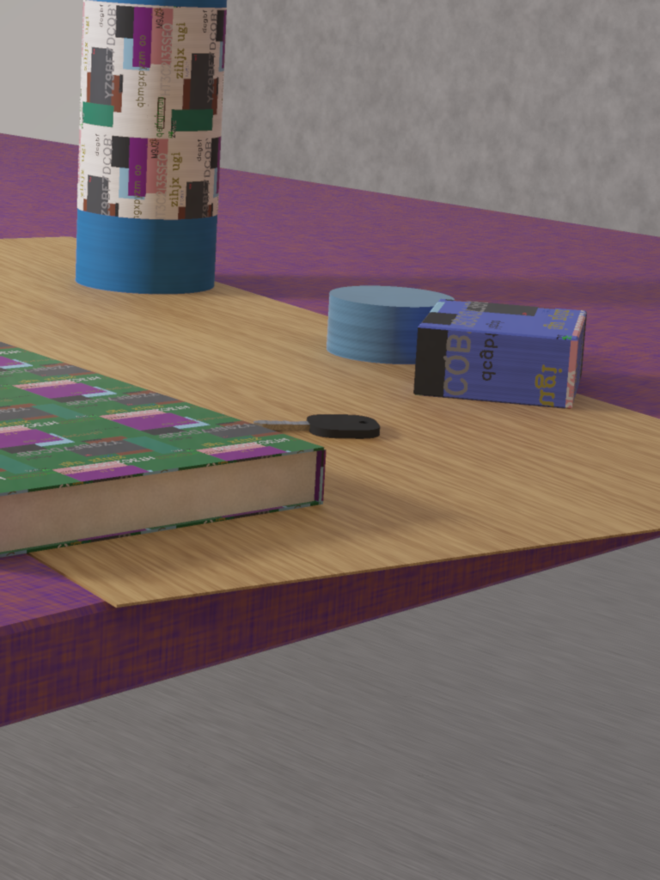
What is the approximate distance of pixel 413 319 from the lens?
958 millimetres

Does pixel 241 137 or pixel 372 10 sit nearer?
pixel 372 10

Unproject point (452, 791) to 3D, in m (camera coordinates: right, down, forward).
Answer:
(0.138, 0.396, 2.359)

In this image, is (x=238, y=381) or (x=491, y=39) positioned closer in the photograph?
(x=238, y=381)

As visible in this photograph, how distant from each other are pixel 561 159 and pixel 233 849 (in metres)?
3.133

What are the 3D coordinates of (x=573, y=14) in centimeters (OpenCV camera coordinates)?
(57.6, -100.6, 495.8)

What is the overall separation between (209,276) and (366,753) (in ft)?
4.606

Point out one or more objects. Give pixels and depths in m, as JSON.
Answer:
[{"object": "key", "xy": [330, 426], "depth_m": 0.812}, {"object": "box", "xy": [500, 353], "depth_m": 0.885}]

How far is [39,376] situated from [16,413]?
0.212ft

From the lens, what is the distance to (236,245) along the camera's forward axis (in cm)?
131.9

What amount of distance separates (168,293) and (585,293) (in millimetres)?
250

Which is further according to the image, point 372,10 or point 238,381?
point 372,10

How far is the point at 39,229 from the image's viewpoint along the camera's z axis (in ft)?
4.385

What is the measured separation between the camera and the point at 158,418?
0.735m

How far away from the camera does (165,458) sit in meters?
0.678

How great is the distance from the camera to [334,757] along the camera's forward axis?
8.005 ft

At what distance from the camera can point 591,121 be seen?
4950mm

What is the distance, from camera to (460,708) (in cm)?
262.3
